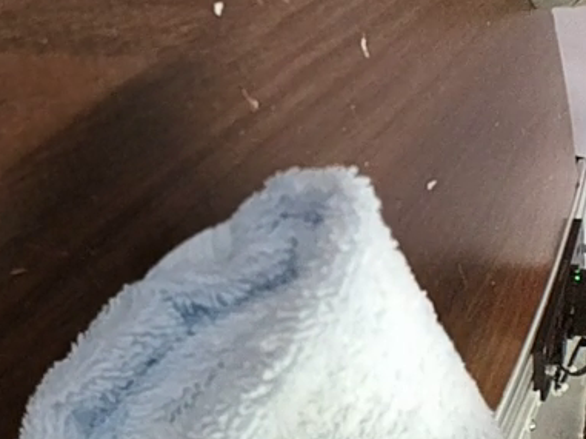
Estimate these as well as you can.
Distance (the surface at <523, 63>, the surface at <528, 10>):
6.6 cm
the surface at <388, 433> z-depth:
9.5 cm
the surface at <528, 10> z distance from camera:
36.6 cm
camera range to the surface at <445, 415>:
10.4 cm
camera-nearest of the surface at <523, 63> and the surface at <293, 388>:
The surface at <293, 388>
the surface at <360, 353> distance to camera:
8.6 cm
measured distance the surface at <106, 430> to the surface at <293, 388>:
2.9 cm
